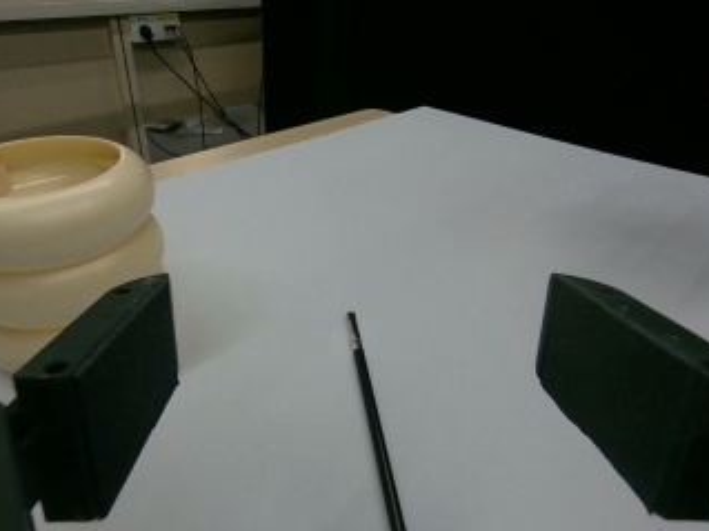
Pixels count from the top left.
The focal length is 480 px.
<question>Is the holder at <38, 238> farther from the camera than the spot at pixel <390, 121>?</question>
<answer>no</answer>
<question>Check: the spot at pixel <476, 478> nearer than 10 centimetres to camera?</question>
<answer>no</answer>
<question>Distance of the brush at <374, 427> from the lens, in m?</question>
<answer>Depth: 0.222 metres.</answer>
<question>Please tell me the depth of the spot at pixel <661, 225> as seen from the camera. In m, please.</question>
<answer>0.414 metres.</answer>
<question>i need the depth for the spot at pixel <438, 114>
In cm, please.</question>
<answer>I'd estimate 66.4 centimetres.</answer>
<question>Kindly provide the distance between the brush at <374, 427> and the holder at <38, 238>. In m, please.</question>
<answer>Roughly 0.166 metres in a straight line.</answer>
